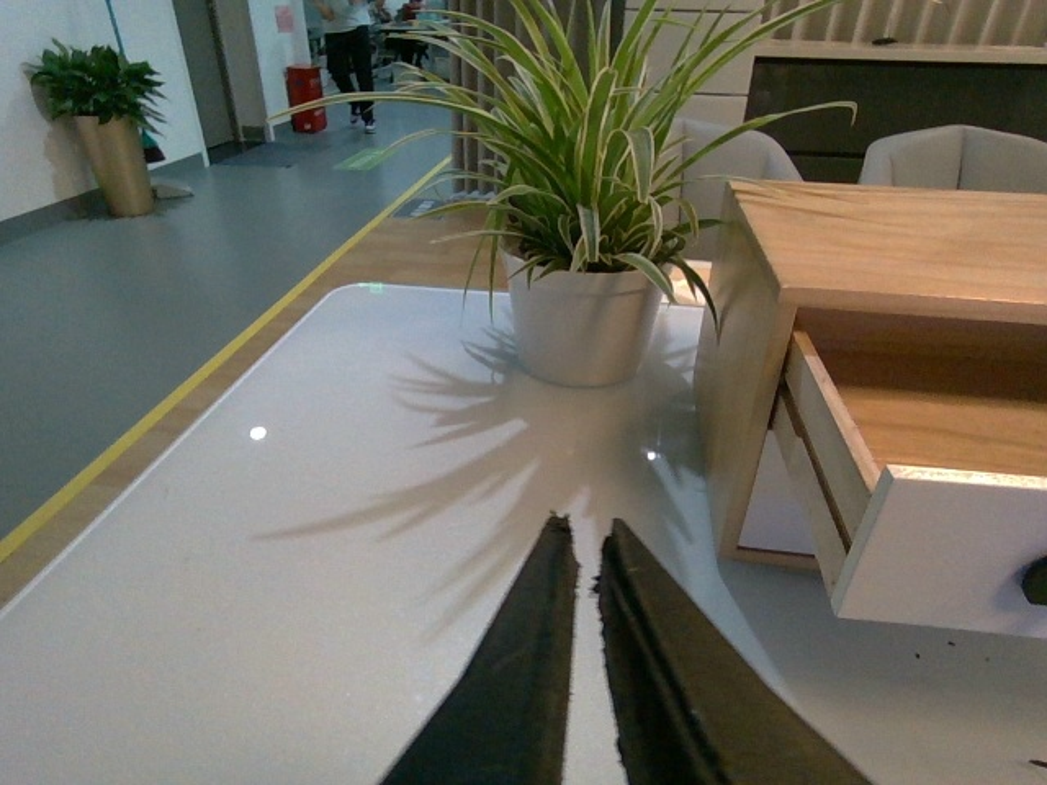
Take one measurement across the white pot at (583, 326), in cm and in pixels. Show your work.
Physical span ≈ 14.1 cm
Edges: (512, 314), (650, 336)
Span in pixels = √((650 - 512)² + (336 - 314)²) = 140 px
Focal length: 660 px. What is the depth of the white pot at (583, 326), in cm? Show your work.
Depth = focal length × physical span / span in pixels = 660 × 14.1 / 140 = 66.5 cm
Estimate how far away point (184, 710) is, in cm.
36.9
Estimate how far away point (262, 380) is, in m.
0.684
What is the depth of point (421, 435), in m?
0.602
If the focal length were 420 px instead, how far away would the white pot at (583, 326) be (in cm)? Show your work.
Depth = focal length × physical span / span in pixels = 420 × 14.1 / 140 = 42.3 cm
